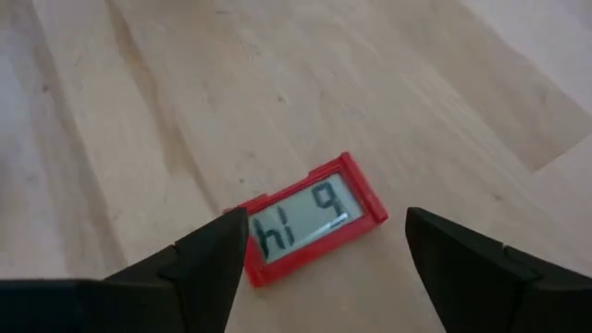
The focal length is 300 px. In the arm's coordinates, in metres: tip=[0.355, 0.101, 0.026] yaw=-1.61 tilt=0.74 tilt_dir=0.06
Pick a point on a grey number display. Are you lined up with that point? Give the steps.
Grey number display: at (310, 222)
Going straight down, the gripper lands at: (326, 228)
Gap right in the picture ≈ -0.006 m
Gap up in the picture ≈ 0.003 m
Picture right, in the arm's axes = (cos(yaw), sin(yaw)) = (cos(-1.61), sin(-1.61)) = (-0.039, -0.999)
Picture up, in the arm's axes = (-sin(yaw), cos(yaw)) = (0.999, -0.039)
Move = gap right · picture right + gap up · picture up = -0.006 · (-0.039, -0.999) + 0.003 · (0.999, -0.039) = (0.003, 0.006) m
Target = tip + move = (0.355, 0.101) + (0.003, 0.006) = (0.358, 0.107) m
Length of the move = √(0.003² + 0.006²) = 0.007 m
Lined up (within 0.02 m)? 0.007 < 0.02, so yes
